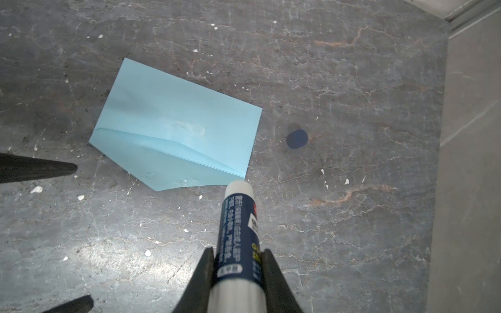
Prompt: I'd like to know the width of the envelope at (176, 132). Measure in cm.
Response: 22.0

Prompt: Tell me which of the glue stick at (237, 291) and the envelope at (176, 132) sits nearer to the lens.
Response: glue stick

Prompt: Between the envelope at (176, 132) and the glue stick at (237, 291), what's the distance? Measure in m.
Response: 0.231

